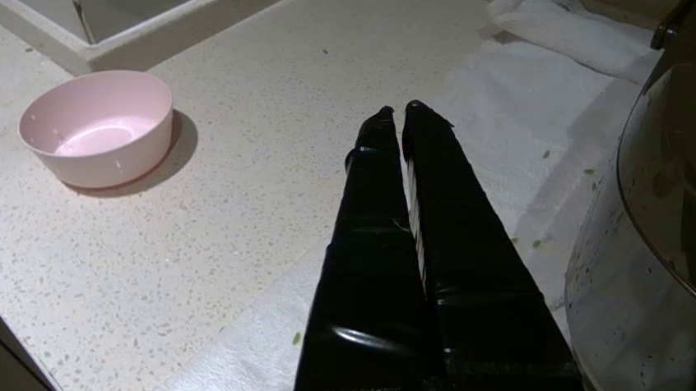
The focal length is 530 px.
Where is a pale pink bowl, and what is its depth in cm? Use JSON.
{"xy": [97, 122], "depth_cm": 48.5}
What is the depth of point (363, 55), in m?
0.572
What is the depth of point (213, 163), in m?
0.453
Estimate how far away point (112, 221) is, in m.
0.409
